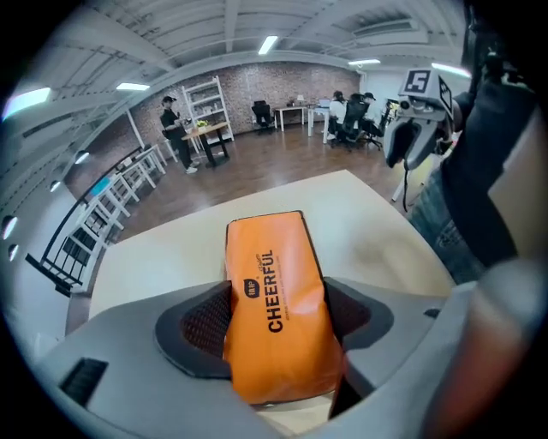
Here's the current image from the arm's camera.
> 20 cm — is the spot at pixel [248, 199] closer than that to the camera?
No
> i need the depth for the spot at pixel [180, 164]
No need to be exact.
Roughly 272 cm
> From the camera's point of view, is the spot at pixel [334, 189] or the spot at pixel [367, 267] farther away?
The spot at pixel [334, 189]
